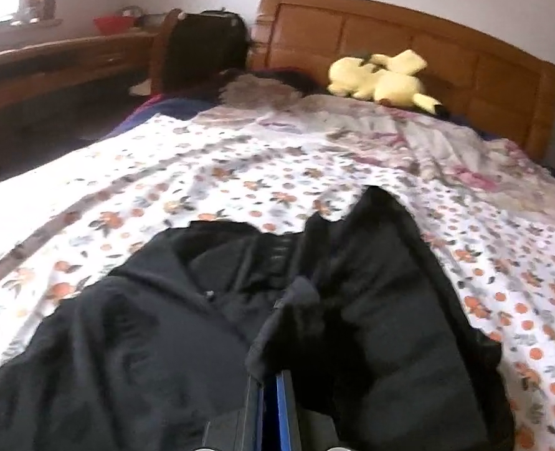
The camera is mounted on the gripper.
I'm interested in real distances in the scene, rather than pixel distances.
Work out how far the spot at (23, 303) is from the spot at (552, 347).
I'd say 68.8cm.
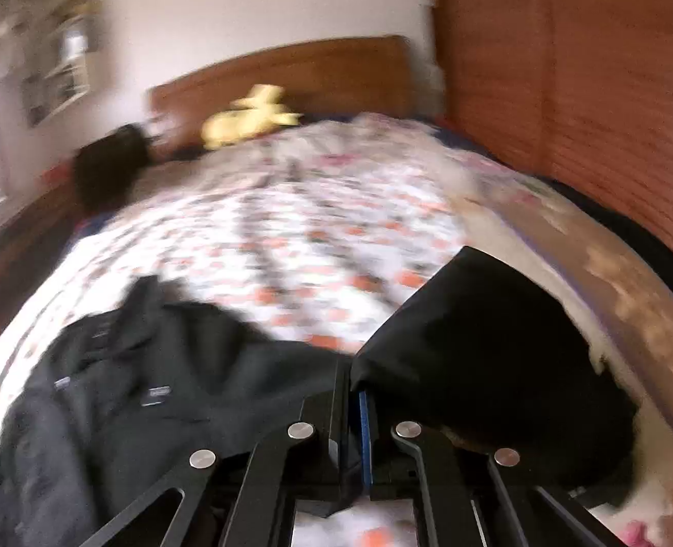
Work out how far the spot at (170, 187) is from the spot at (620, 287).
I'd say 149.2cm.
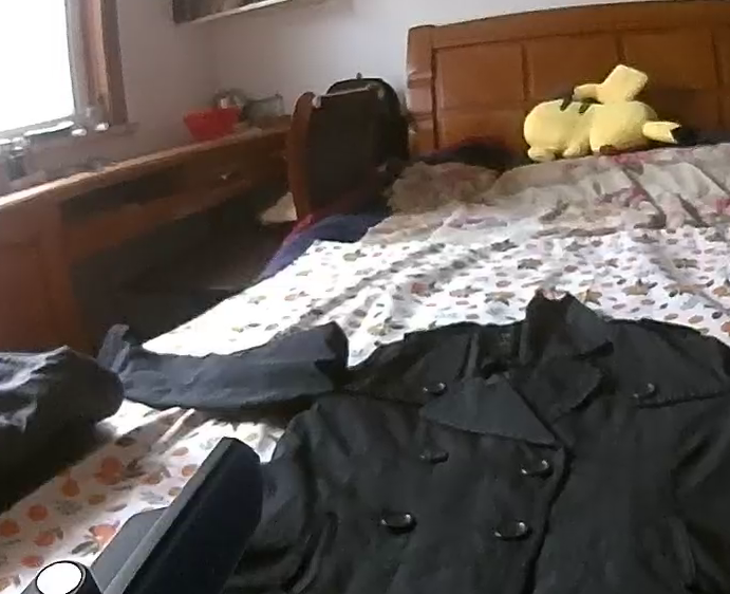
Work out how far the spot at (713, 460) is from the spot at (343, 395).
I'd say 39.0cm.
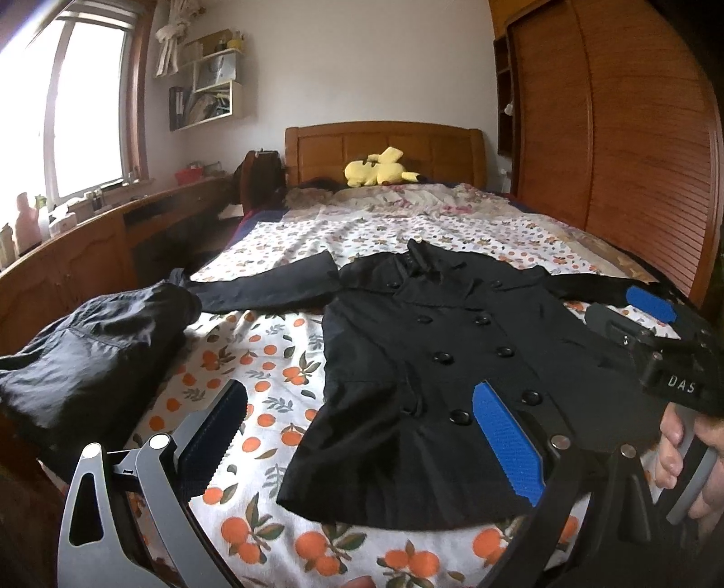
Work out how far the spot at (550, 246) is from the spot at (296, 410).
I'd say 93.0cm.
